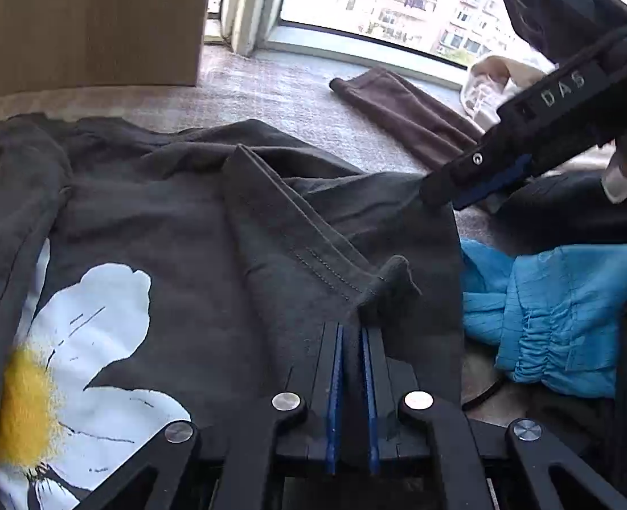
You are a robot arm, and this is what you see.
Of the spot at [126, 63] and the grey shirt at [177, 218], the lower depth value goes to the grey shirt at [177, 218].
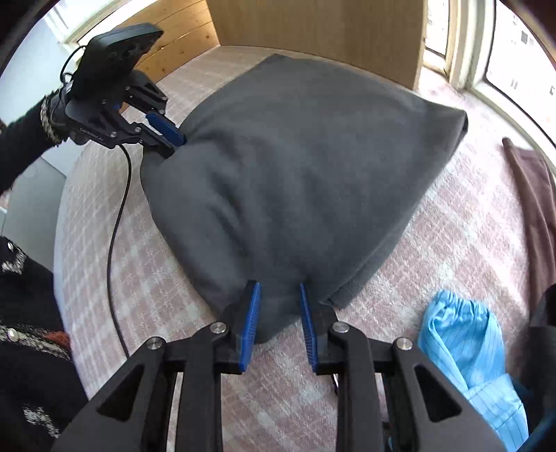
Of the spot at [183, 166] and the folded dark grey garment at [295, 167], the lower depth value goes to the folded dark grey garment at [295, 167].
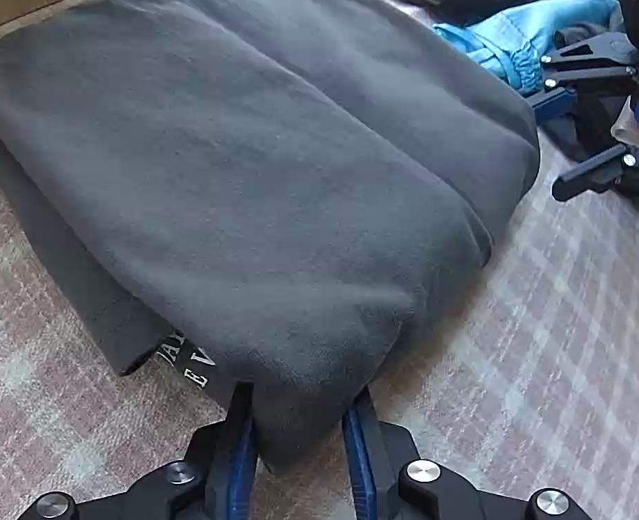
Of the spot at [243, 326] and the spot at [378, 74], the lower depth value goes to the spot at [243, 326].
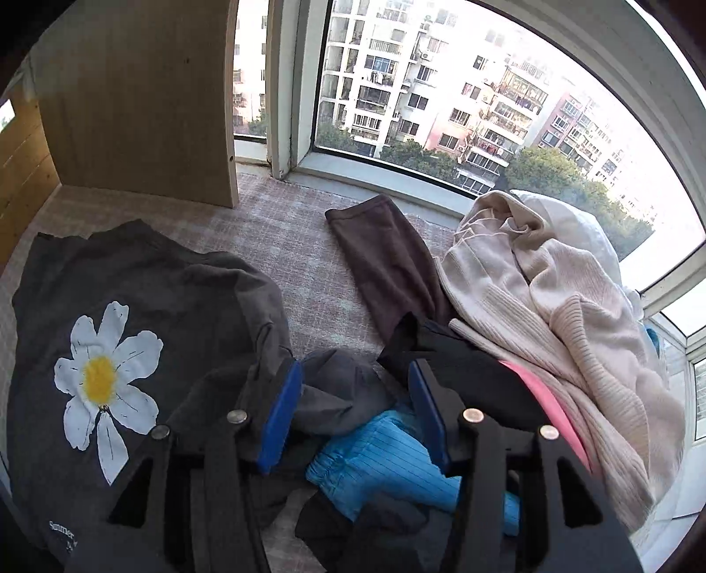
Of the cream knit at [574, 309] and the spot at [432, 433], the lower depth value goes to the spot at [432, 433].
